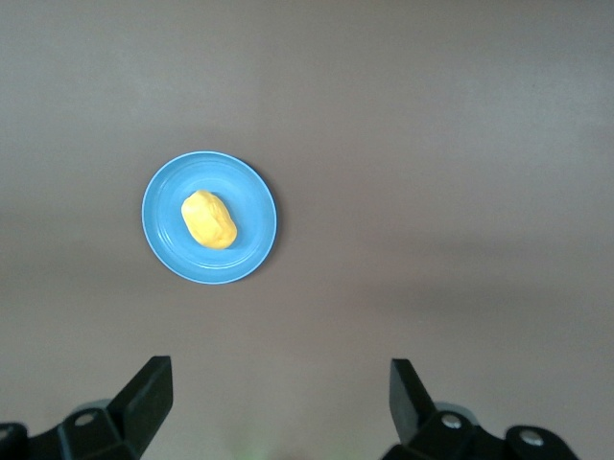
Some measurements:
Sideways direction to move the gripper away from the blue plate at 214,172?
Right

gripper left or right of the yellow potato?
Right

